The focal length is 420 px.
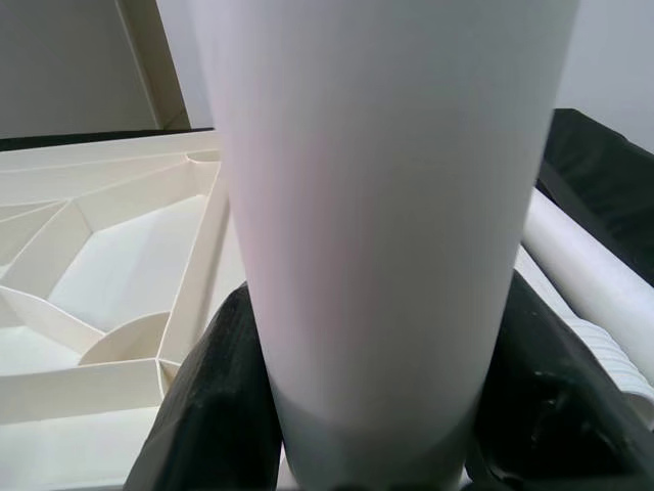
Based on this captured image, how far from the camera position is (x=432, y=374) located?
0.054 m

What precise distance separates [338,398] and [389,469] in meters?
0.016

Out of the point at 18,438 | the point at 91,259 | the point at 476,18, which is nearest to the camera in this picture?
the point at 476,18

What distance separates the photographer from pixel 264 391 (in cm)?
6.2

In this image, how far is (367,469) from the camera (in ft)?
0.203

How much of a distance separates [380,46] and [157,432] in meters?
0.056

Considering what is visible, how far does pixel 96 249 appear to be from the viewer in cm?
30.0

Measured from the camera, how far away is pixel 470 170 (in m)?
0.050

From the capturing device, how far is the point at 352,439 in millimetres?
59

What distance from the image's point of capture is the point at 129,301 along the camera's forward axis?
0.265 metres

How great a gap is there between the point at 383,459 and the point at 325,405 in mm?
13

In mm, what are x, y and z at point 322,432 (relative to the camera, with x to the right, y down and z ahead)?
(-1, 28, 60)

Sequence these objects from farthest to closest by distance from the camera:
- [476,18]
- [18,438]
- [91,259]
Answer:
[91,259]
[18,438]
[476,18]

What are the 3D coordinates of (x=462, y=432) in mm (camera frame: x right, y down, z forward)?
(20, 29, 63)

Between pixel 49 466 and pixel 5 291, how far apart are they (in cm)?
13.3

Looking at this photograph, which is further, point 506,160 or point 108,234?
point 108,234

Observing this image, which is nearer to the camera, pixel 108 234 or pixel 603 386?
pixel 603 386

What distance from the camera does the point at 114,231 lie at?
316mm

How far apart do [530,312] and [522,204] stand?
17 mm

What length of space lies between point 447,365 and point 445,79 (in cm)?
3.5

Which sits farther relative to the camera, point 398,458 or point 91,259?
point 91,259

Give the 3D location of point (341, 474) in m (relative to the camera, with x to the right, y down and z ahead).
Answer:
(0.002, 0.036, 0.064)

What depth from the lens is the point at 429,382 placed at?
5.4 centimetres
